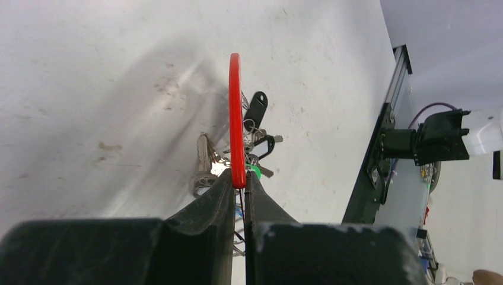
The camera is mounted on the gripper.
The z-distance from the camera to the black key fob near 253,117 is 23 centimetres.
